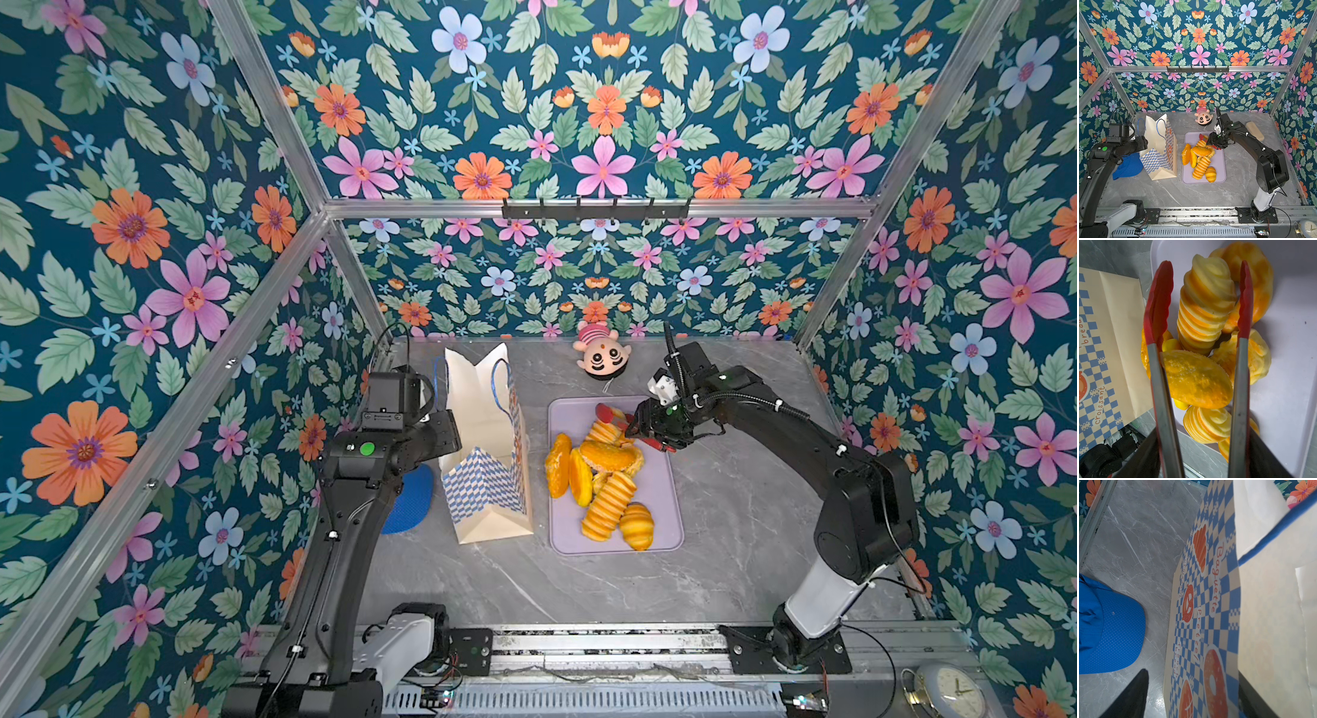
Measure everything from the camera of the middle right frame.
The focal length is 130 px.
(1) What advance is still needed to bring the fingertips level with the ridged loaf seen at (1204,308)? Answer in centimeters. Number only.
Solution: 8
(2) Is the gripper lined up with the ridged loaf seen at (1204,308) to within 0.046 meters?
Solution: No
